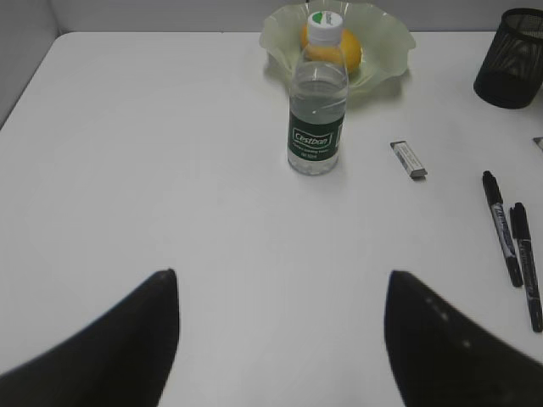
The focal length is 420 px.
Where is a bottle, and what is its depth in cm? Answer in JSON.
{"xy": [319, 86], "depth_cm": 39.7}
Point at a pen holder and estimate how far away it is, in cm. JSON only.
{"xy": [510, 78], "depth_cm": 53.2}
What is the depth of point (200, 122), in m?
0.53
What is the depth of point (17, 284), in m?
0.38
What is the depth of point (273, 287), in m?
0.38
